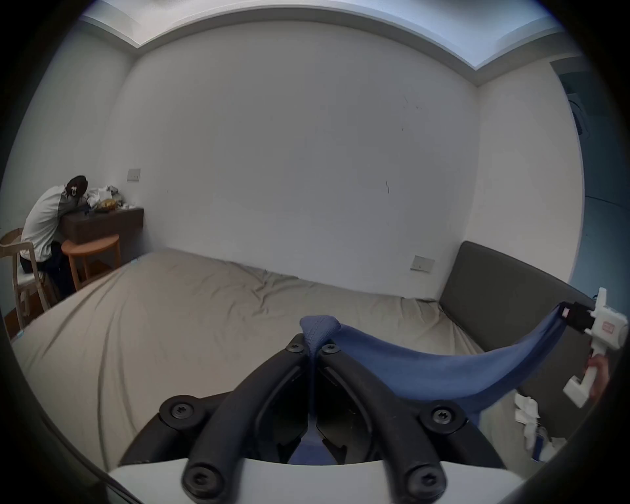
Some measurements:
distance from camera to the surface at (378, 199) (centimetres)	99
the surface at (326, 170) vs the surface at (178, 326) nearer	surface at (178, 326)
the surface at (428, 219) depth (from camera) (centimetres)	102
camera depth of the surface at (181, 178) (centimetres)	93
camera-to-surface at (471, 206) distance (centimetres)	98
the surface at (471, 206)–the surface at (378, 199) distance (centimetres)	73
